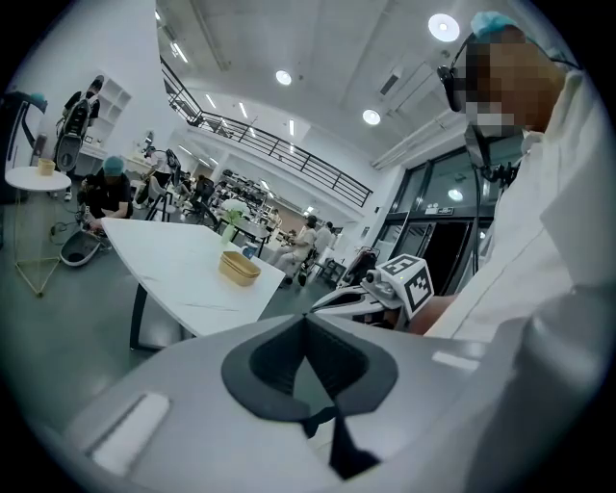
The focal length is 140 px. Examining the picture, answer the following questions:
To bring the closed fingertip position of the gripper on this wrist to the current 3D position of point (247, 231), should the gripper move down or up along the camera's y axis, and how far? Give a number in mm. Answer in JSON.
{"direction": "up", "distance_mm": 232}

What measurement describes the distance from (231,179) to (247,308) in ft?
16.956

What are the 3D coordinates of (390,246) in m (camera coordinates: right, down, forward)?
(2.038, 0.053, 3.191)

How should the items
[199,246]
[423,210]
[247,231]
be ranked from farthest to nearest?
[423,210] → [247,231] → [199,246]

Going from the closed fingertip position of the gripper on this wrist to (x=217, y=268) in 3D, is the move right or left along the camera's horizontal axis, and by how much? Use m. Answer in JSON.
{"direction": "left", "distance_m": 0.373}

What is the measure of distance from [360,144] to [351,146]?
14.55 inches

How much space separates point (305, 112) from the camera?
3.681 m

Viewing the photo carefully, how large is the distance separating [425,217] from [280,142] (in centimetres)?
486.5

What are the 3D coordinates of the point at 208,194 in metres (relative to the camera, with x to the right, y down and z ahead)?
(-2.535, -1.308, 3.292)

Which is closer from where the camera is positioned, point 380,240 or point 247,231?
point 247,231

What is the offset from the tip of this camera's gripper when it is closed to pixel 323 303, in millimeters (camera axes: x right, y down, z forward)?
(22, 41, 110)

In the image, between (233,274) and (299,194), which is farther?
(299,194)

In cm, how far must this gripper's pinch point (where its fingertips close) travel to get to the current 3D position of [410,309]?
16.0

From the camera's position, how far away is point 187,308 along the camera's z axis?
11.14 inches

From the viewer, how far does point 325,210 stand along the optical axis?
5068 mm

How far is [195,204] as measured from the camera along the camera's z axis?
3.178 meters

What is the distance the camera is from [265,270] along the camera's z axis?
32.18 inches

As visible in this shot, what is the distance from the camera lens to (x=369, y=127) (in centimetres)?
340.5

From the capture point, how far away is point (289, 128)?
4.321 metres

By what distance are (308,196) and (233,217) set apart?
434.9cm

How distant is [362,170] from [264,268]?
520.6 cm

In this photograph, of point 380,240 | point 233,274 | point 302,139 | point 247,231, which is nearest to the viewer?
point 233,274

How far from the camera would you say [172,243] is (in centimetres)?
49.2

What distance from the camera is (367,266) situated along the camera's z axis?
3.006 m

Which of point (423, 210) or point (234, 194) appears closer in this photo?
point (423, 210)

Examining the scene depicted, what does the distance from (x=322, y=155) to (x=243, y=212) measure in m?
4.727

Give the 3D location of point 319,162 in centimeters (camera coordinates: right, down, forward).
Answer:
(46.9, -279.6, 451.4)
